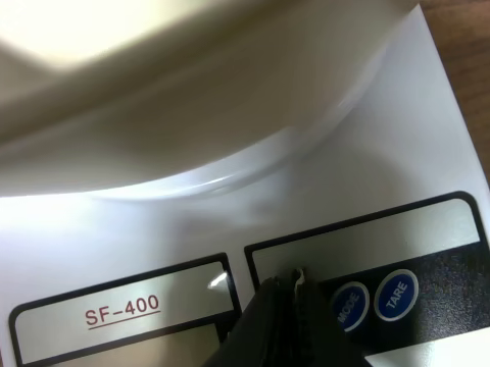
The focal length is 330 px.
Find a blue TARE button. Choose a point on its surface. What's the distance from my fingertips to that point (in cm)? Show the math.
Where the fingertips would meet: at (288, 301), depth ≈ 9.5 cm
Blue TARE button: at (397, 291), depth ≈ 9.4 cm
Ahead = object depth - fingertip depth = 9.4 - 9.5 = -0.1 cm
Right of the fingertips ≈ 3.1 cm
Down from the fingertips ≈ -0.3 cm
Straight-line distance = √(ahead² + right² + down²) = √((-0.1)² + 3.1² + (-0.3)²) = 3.1 cm
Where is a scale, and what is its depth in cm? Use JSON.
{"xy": [128, 276], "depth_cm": 9.8}
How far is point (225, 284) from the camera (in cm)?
9.7
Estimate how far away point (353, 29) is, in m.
0.098
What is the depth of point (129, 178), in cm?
9.8
